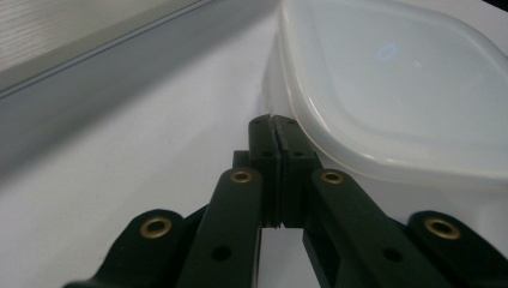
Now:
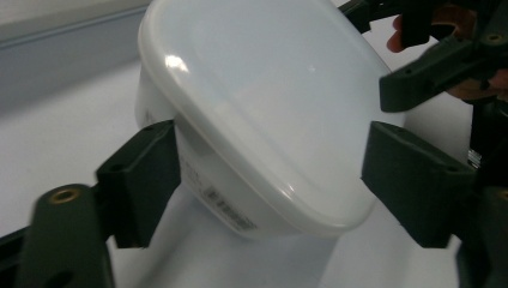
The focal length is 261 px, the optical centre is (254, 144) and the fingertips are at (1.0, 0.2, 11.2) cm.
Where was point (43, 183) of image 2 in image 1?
[126, 204]
